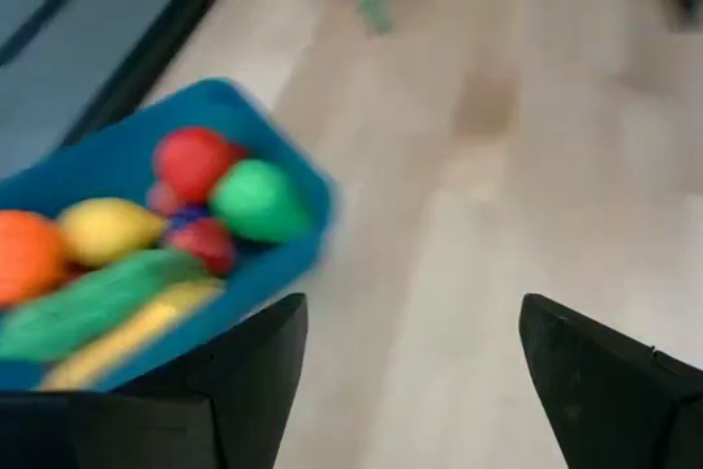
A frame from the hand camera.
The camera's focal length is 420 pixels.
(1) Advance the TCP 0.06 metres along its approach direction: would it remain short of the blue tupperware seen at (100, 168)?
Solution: yes
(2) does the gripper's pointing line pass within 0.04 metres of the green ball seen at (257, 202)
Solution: no
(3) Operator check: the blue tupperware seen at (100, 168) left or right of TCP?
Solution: My answer: left.
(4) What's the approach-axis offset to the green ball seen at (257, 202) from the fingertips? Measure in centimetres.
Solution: About 14.4 centimetres.
